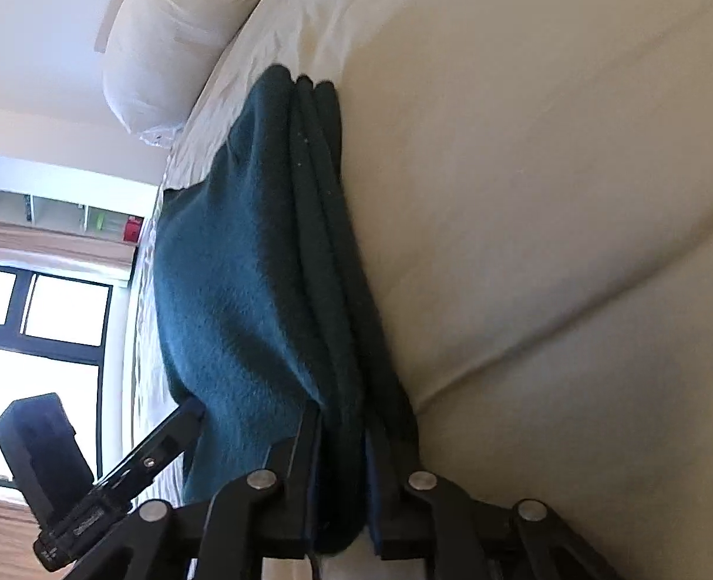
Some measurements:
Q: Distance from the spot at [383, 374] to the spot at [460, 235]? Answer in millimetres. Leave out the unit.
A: 54
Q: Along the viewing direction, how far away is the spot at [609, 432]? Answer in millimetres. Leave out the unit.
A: 67
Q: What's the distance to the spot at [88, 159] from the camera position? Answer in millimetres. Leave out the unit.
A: 1565
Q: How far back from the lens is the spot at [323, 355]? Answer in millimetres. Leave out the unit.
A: 122
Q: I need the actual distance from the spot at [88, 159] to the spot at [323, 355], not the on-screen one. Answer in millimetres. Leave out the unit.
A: 2250
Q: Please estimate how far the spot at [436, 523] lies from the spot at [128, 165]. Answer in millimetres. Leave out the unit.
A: 2289
